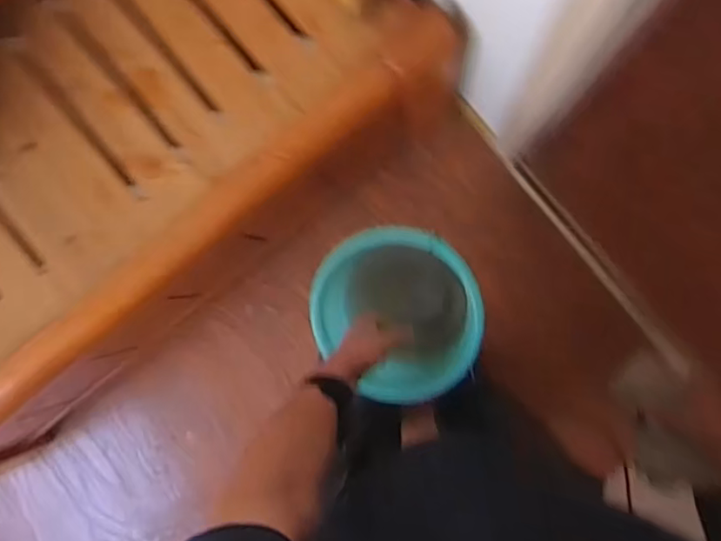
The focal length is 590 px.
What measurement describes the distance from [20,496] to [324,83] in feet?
4.436

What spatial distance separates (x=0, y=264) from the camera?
1.192 metres

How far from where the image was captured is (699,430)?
2.203ft

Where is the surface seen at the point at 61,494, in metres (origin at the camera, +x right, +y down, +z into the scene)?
(-0.802, 0.600, 1.590)

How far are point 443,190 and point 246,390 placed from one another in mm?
733

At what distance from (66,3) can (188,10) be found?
244 mm

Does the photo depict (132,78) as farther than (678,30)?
No

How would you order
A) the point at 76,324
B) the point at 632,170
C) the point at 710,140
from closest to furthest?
the point at 76,324, the point at 710,140, the point at 632,170

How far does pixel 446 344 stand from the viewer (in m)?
1.080

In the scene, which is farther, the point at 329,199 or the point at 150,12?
the point at 329,199

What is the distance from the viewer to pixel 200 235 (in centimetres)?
110.3

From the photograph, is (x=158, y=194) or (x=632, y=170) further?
(x=632, y=170)

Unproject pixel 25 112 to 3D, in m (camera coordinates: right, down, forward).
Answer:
(-0.669, -0.315, 1.186)

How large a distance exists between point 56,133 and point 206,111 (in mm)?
311

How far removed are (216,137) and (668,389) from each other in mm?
873

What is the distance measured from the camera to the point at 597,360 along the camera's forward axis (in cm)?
146.2

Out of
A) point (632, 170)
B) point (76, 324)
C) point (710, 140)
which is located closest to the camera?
point (76, 324)

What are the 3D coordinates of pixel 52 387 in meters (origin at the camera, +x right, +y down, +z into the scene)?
(-0.799, 0.304, 1.541)

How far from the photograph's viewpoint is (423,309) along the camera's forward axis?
1089mm

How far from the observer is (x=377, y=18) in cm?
105.2

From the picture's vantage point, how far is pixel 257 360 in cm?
156.3

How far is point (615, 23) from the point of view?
0.655m

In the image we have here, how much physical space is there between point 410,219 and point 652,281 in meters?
0.635
